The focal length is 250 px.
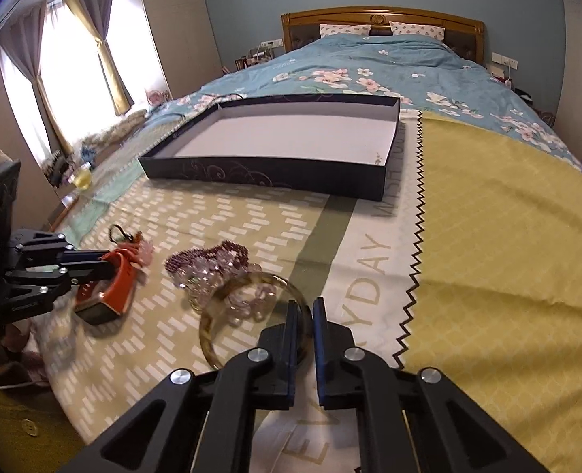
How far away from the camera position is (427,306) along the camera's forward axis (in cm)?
11.8

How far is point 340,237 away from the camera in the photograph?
0.546ft

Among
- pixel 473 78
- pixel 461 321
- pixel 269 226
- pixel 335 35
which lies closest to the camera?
pixel 461 321

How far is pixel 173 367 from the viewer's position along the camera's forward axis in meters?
0.120

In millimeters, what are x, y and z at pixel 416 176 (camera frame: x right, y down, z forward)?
(112, -56, 200)

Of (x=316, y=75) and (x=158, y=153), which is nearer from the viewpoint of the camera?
(x=158, y=153)

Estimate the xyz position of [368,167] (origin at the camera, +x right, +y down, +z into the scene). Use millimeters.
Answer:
(54, -49, 165)

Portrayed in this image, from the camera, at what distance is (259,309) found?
0.460 ft

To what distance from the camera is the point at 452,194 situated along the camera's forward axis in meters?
0.176

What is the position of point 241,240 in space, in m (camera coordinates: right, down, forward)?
(-0.036, 0.003, 0.182)

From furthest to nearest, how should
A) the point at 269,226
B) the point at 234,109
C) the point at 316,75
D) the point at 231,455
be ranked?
the point at 316,75 > the point at 234,109 > the point at 269,226 > the point at 231,455

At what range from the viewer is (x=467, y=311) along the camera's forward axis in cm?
10.8

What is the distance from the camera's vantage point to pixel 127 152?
419 millimetres

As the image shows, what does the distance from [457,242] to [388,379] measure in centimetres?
12.5

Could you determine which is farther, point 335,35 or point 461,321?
point 335,35

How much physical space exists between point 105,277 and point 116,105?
2686mm

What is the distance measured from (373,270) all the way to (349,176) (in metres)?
0.075

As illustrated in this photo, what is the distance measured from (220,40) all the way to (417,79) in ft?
8.461

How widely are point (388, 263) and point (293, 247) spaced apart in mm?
64

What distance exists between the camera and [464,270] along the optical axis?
0.414 ft

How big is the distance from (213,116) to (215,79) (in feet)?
9.127

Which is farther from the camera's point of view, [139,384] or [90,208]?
[90,208]

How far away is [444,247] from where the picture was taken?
0.143 metres
